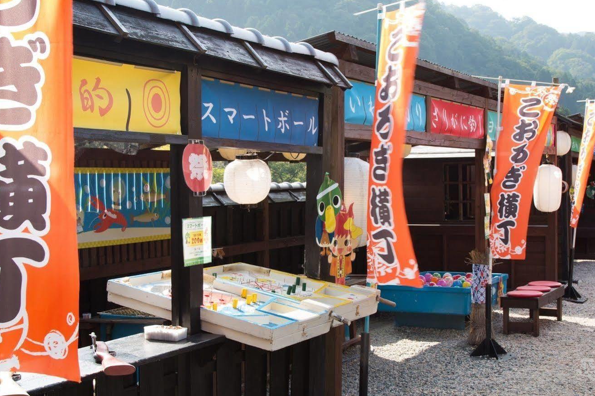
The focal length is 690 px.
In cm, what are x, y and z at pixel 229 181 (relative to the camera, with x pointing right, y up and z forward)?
(-73, 17, 750)

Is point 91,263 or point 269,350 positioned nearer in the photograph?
point 269,350

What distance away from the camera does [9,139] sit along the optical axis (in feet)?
9.13

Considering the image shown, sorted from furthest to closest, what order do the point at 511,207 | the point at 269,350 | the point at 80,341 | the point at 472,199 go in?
1. the point at 472,199
2. the point at 511,207
3. the point at 80,341
4. the point at 269,350

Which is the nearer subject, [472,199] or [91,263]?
[91,263]

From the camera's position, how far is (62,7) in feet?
9.69

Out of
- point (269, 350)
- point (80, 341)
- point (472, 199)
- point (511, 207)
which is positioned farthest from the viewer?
point (472, 199)

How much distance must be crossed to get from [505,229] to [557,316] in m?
3.08

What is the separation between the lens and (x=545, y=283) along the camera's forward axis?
11.7m

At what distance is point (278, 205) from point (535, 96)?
4.43 metres

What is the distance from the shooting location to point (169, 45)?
193 inches

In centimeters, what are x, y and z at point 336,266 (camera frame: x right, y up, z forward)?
(40, -70, 708)

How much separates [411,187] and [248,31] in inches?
355

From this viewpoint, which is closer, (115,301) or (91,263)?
(115,301)

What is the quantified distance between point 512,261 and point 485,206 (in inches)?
197

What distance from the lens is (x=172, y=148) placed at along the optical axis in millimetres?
5301

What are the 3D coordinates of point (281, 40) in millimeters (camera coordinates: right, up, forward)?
(-146, 1435, 6306)

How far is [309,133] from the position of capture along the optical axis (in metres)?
6.71

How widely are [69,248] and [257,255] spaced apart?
27.1 feet

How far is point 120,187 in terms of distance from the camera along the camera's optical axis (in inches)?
357

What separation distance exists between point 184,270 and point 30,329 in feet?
8.53

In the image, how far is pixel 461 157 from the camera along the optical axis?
13587 millimetres

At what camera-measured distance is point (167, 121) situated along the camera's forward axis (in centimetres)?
516
